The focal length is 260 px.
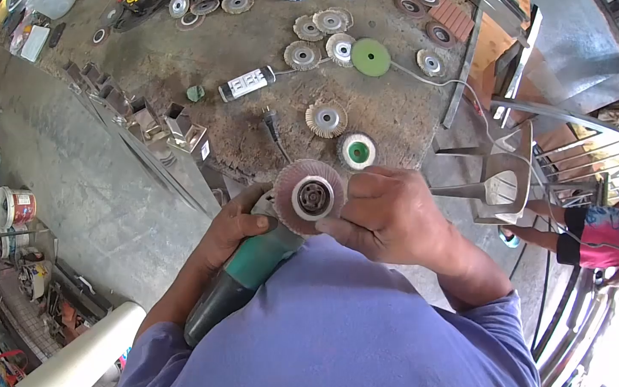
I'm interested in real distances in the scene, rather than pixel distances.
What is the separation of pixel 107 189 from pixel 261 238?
4.886ft

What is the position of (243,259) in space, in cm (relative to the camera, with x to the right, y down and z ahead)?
(-7.4, 7.5, 28.4)

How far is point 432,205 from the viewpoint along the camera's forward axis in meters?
0.231

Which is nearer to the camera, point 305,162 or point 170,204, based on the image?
point 305,162

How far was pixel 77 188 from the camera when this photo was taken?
1.205m

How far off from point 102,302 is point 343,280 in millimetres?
1736

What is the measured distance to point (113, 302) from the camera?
1248 millimetres

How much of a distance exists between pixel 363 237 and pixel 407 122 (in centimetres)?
46.9

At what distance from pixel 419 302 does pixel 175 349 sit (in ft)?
0.953

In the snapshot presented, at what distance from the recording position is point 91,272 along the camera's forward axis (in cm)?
121.2

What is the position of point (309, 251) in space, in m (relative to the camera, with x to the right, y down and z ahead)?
(0.001, 0.074, 0.332)

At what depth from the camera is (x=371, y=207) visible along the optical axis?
222mm

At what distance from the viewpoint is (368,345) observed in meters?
0.189

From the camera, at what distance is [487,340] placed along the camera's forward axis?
200mm

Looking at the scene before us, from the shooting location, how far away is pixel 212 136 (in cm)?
56.0

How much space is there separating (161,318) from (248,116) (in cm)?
44.8

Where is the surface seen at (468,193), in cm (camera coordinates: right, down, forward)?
(76.8, -1.5, 109.9)

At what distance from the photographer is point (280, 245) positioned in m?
0.297

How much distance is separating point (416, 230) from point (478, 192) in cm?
111.4
